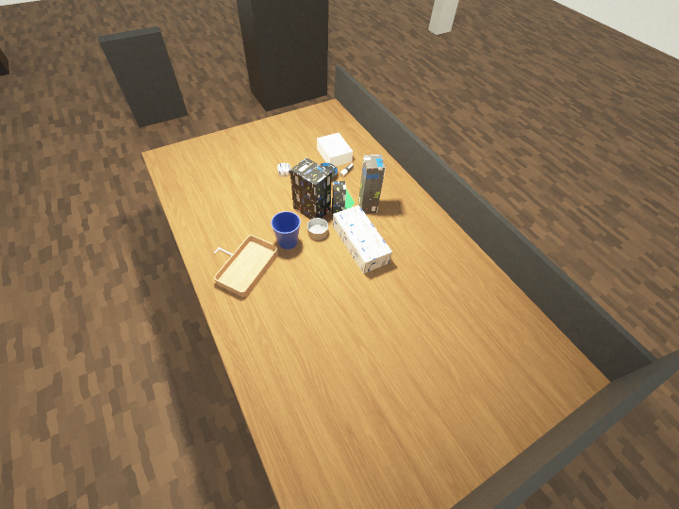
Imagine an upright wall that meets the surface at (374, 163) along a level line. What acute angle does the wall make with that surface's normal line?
2 deg
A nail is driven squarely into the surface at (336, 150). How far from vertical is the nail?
1 deg
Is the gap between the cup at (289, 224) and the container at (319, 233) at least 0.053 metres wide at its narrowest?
no
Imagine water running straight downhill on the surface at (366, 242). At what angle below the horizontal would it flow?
0 deg
